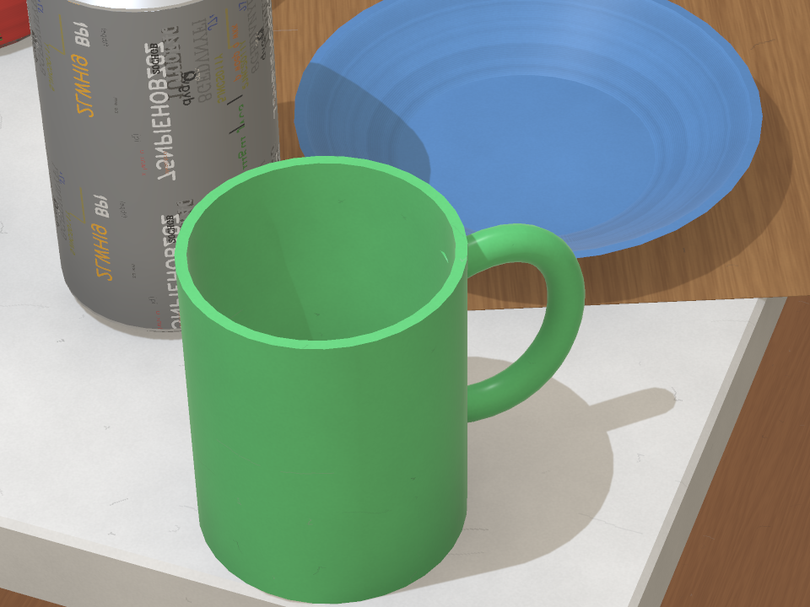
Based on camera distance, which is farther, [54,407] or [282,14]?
[282,14]

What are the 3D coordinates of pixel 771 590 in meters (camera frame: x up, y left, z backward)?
(-0.187, -0.238, -1.810)

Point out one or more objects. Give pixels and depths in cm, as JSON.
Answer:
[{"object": "plate", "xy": [541, 111], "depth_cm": 86.8}]

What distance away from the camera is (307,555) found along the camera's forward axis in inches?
28.05

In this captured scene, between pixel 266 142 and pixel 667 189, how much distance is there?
0.430ft

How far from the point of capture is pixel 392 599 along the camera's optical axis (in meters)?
0.72

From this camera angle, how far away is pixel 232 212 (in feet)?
2.34

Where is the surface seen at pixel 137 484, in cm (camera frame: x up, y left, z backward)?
(-4.9, 7.3, -75.7)

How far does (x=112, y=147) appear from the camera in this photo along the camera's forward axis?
0.75 m

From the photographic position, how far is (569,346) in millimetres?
742

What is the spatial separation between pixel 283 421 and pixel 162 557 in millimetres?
76

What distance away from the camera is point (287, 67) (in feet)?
2.93

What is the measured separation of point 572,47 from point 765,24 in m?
0.07

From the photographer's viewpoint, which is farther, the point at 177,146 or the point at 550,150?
the point at 550,150

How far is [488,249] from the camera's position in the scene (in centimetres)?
70.8

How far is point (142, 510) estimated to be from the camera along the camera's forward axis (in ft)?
2.46

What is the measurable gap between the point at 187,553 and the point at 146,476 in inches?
1.23

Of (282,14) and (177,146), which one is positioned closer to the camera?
(177,146)
